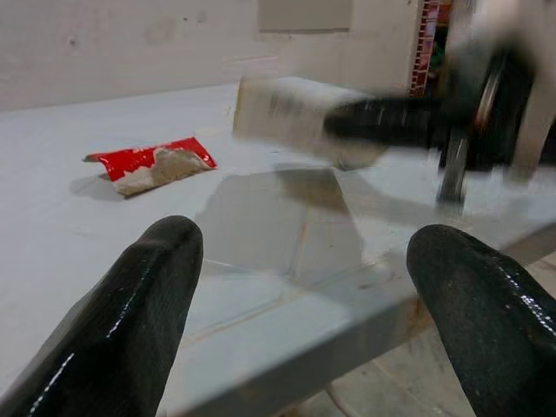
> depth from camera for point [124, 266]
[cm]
7.0 centimetres.
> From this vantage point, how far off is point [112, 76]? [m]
0.822 metres.
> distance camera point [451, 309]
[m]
0.083 metres.
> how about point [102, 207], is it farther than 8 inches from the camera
Yep.
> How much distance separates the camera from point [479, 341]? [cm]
7.2 centimetres.
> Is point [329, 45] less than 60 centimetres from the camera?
Nope.
